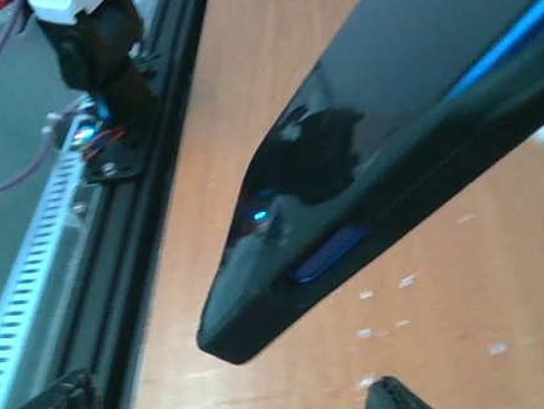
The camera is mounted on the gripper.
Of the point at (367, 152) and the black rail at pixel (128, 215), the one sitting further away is the black rail at pixel (128, 215).
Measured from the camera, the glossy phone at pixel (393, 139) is 2.7 inches away.
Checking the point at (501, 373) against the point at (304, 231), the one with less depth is the point at (304, 231).
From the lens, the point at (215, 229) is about 17.3 inches away.
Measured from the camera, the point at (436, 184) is 2.5 inches away.
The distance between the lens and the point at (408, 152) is 2.5 inches.
